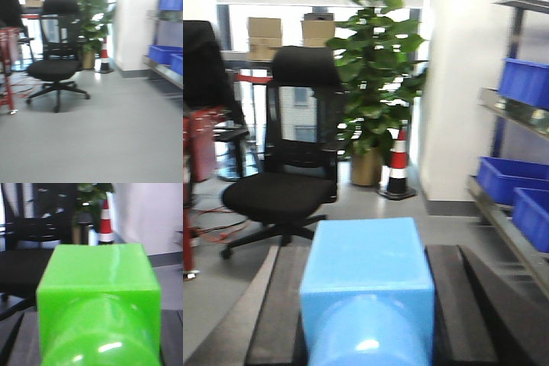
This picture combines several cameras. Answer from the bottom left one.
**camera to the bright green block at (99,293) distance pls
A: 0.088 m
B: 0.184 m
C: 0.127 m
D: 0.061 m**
A

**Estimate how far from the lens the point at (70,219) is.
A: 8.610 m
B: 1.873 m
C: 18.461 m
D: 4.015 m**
B

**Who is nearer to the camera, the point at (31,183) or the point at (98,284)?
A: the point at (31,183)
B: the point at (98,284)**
B

